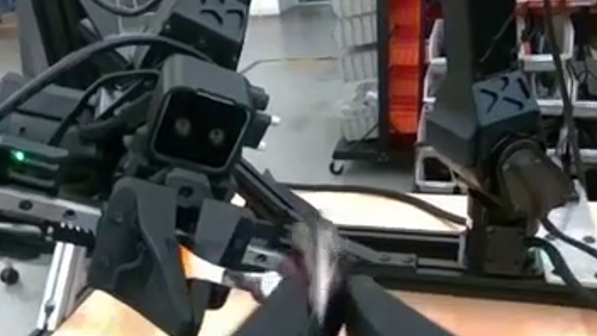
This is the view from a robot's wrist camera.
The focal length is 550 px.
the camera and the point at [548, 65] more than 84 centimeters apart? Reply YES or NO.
YES
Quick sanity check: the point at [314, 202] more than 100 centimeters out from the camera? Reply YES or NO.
NO
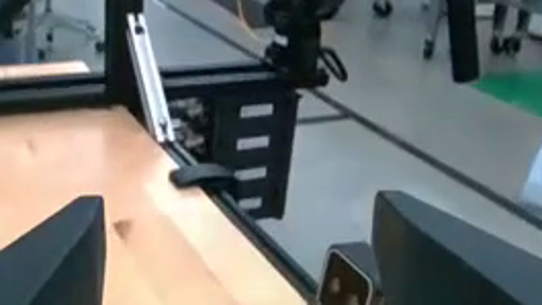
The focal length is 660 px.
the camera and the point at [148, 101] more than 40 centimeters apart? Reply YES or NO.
YES
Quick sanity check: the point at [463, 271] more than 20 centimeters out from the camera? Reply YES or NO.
NO
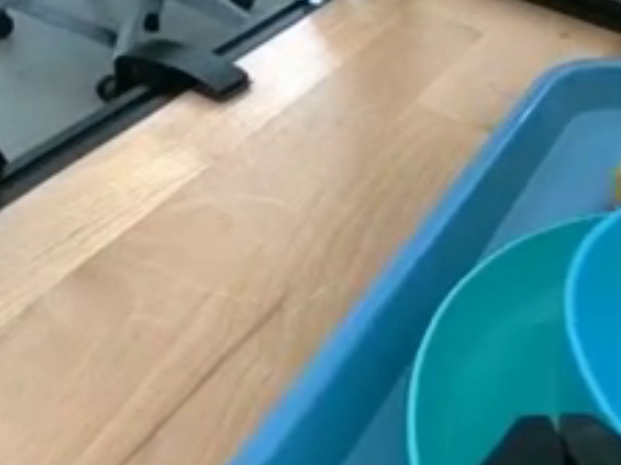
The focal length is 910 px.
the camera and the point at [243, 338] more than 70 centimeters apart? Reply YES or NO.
NO
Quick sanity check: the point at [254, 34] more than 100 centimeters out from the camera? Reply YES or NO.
NO
